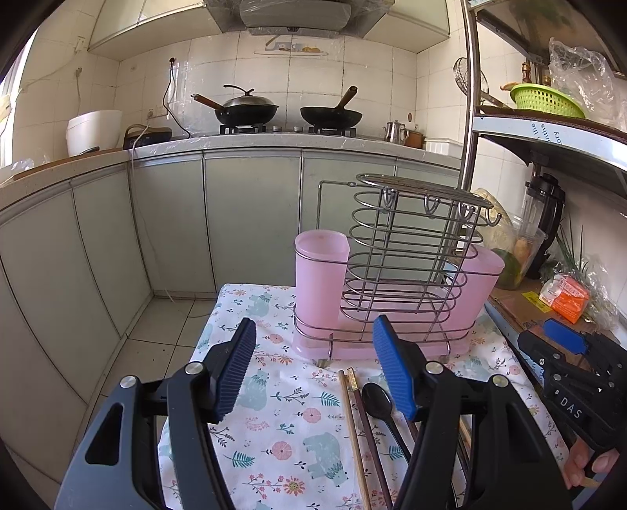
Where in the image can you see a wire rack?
[396,283]

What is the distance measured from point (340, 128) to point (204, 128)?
0.84 meters

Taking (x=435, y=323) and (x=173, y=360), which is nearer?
(x=435, y=323)

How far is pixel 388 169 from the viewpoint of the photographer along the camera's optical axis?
36.84 inches

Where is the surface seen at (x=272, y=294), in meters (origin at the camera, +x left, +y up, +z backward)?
(0.075, -0.066, -0.435)

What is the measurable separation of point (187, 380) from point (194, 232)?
3.361 feet

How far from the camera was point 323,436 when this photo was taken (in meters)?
0.21

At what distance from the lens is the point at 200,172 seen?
0.85 meters

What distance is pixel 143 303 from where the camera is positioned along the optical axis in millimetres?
972

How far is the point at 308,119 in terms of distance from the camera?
104.7cm

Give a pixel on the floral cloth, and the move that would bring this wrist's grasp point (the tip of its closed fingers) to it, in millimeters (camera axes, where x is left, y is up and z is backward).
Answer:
[274, 431], offset (44, -155, -83)

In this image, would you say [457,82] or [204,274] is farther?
[204,274]

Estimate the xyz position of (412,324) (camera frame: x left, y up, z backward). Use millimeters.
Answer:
(-149, -99, -335)

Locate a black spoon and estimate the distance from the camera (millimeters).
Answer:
(378,402), 244 millimeters

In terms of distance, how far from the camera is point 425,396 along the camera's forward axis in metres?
0.06

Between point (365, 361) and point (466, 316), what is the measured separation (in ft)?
0.52

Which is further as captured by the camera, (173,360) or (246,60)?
(246,60)

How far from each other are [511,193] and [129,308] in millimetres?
1686

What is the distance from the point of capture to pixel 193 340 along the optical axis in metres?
0.90

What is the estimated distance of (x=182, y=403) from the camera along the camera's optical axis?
0.05 metres
